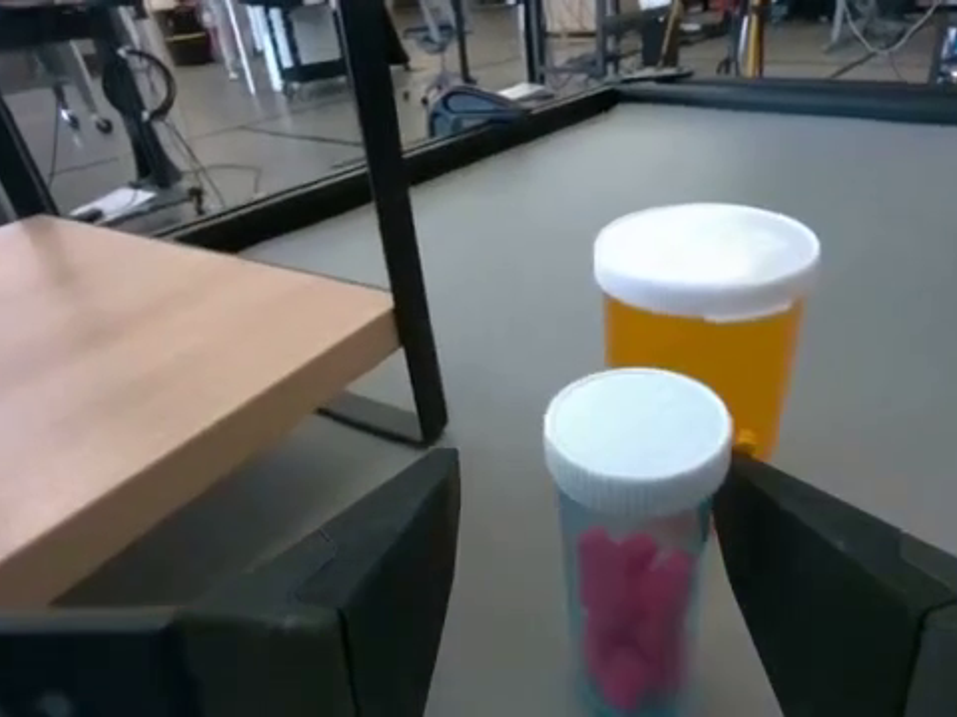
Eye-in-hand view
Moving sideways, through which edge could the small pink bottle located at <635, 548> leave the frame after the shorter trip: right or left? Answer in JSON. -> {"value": "right"}
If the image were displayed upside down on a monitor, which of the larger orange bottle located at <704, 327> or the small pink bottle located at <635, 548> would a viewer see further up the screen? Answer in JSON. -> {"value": "the small pink bottle"}
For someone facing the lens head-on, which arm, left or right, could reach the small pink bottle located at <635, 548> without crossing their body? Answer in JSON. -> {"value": "left"}
